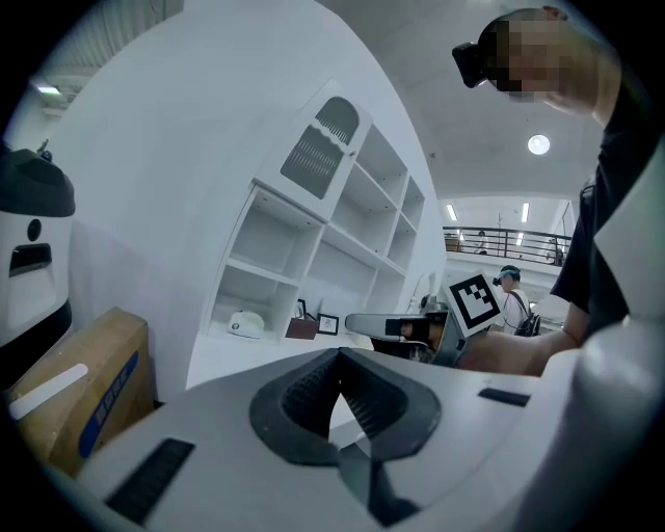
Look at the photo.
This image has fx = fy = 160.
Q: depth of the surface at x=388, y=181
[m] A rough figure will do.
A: 0.97 m.
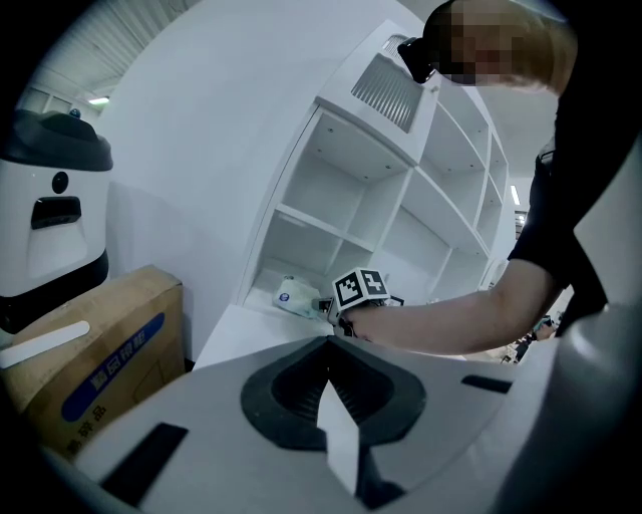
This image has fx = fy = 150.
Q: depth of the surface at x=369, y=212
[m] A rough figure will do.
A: 0.46 m.
